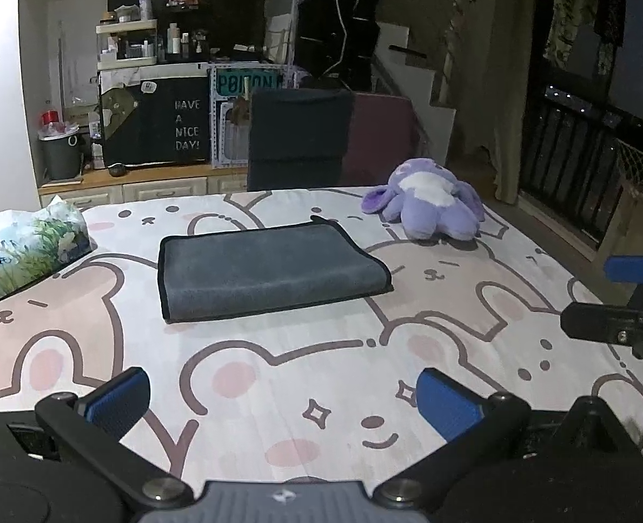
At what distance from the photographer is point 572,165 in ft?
8.449

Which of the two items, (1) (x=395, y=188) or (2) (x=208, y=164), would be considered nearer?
(1) (x=395, y=188)

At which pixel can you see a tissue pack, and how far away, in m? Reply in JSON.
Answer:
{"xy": [33, 248], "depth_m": 0.452}

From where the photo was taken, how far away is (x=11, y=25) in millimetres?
1306

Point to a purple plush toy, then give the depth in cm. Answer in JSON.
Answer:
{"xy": [428, 199], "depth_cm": 70.0}

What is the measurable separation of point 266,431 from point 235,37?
247.5 centimetres

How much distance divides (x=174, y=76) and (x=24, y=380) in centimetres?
200.6

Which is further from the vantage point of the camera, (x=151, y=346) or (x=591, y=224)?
(x=591, y=224)

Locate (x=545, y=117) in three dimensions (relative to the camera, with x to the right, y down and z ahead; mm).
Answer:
(1796, -1138, 2705)

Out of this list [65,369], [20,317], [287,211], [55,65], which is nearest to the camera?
[65,369]

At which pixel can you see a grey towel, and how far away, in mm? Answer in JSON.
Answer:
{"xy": [268, 269], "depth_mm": 550}

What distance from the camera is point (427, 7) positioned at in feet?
6.847

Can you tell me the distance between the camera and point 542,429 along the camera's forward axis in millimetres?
89

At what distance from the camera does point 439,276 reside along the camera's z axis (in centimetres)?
61.3

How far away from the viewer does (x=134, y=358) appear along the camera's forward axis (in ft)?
1.312

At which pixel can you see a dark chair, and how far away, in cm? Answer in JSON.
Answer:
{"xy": [298, 137], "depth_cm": 139.3}

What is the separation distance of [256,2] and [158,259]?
7.427 ft

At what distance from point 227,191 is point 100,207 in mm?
1667

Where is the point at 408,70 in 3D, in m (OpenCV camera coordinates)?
(0.559, -1.178, 2.271)

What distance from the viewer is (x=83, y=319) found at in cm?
43.4

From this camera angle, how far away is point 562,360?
18.82 inches
